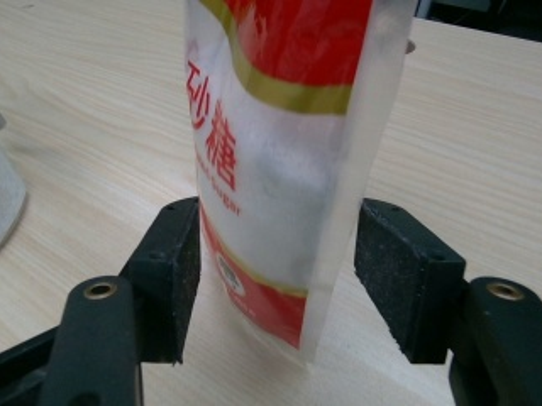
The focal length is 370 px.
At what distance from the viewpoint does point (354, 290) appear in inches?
7.89

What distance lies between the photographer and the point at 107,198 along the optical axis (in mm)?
239

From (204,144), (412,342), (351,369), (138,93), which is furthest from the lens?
(138,93)

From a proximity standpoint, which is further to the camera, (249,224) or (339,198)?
(249,224)

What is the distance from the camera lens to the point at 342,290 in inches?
7.90

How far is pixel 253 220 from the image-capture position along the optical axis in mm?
114

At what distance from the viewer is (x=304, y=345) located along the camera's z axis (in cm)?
16.5

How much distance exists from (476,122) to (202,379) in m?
0.280

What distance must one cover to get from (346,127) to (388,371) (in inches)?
5.44

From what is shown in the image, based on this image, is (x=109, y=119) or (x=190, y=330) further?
(x=109, y=119)

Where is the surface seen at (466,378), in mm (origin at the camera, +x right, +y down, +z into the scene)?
(35, 32, 69)

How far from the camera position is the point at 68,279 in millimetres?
198

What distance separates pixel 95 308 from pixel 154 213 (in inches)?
6.97

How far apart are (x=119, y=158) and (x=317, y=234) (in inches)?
8.26

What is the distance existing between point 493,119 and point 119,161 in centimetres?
29.7

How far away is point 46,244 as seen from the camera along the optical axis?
0.701 feet

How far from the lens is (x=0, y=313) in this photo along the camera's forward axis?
0.183 metres

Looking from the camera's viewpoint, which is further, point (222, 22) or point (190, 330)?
point (190, 330)

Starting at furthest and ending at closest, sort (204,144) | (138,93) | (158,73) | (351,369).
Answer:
(158,73) > (138,93) > (351,369) > (204,144)

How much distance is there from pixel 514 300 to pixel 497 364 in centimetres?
1.6

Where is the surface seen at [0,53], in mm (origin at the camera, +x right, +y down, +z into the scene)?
(-289, -160, 373)

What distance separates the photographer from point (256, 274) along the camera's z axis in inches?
5.30

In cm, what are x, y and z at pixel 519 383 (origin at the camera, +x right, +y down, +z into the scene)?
(3.3, 2.4, 5.1)
